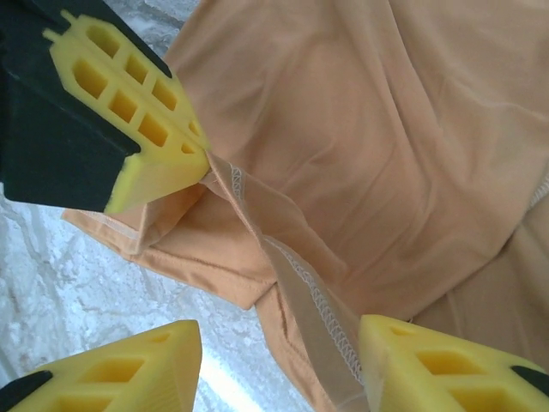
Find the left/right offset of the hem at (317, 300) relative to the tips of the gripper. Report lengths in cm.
Right 1.6 cm.

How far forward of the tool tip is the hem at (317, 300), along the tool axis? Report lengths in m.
About 0.036 m.

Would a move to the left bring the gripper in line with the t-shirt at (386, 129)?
No.

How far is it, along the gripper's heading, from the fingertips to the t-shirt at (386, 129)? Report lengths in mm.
About 156 mm.

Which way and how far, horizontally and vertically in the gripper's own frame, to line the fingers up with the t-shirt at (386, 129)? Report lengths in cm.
Right 7.4 cm, then up 2.3 cm.

